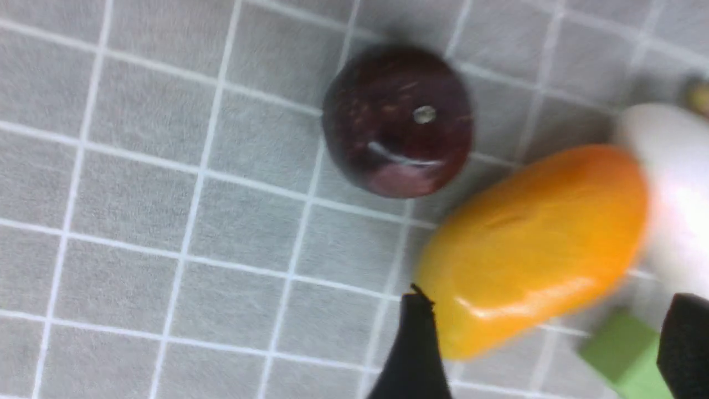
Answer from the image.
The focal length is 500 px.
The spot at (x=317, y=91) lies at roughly 22.3 centimeters from the camera.
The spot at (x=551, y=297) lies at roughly 20.9 centimeters from the camera.
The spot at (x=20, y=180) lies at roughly 20.2 centimeters from the camera.
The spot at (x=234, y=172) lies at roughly 22.0 centimeters from the camera.
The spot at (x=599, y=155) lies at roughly 21.7 centimeters from the camera.
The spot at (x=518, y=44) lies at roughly 24.2 centimeters from the camera.
